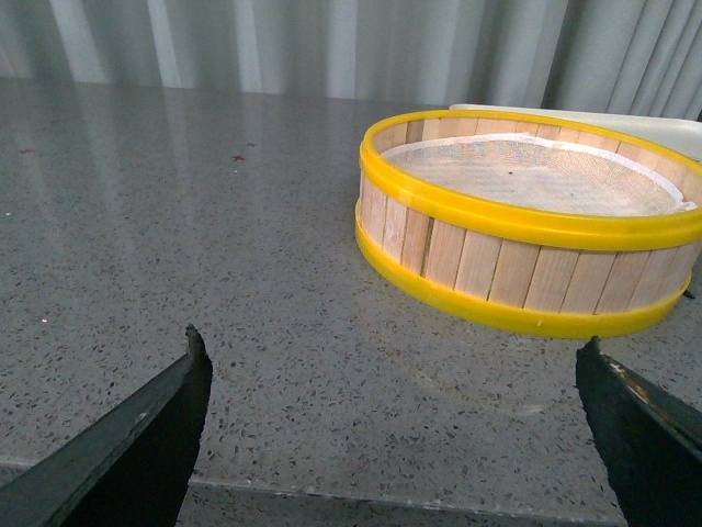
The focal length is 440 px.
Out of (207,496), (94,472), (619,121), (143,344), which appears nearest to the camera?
(94,472)

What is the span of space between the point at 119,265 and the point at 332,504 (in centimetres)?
19.8

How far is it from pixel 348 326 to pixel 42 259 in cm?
19.9

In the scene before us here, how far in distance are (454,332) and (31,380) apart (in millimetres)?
197

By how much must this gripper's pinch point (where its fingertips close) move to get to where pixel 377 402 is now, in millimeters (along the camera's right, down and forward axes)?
(3, 35, 84)

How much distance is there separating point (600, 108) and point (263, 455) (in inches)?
30.67

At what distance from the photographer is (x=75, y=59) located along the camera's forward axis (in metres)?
0.741

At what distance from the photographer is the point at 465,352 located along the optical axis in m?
0.215

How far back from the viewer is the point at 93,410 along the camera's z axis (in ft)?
0.577

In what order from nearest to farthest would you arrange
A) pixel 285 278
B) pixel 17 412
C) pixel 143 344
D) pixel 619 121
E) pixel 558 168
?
pixel 17 412
pixel 143 344
pixel 285 278
pixel 558 168
pixel 619 121

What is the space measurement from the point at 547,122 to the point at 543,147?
21 millimetres

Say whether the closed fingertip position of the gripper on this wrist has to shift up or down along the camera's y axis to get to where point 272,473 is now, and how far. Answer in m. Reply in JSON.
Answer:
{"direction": "down", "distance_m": 0.051}

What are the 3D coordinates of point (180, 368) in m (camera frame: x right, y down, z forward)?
(-0.034, 0.020, 0.087)

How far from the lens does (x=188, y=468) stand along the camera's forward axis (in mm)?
88

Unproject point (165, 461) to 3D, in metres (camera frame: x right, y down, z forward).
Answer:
(-0.034, 0.035, 0.079)

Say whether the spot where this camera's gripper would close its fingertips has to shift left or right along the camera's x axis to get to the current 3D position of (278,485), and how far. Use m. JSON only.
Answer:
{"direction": "left", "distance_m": 0.034}

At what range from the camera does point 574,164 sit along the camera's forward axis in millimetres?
363

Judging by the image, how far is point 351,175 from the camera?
419mm

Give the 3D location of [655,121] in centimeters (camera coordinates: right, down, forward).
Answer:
(47.1, -23.0, 66.9)

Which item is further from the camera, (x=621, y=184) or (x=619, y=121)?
(x=619, y=121)

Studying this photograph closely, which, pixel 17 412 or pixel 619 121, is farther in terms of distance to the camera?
pixel 619 121

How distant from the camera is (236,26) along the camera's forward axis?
693 mm

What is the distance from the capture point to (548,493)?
0.153 m

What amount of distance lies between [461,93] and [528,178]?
44.0cm

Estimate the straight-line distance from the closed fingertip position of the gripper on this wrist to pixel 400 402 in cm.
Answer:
9.2

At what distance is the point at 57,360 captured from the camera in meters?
0.198

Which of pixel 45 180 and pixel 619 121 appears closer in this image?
pixel 45 180
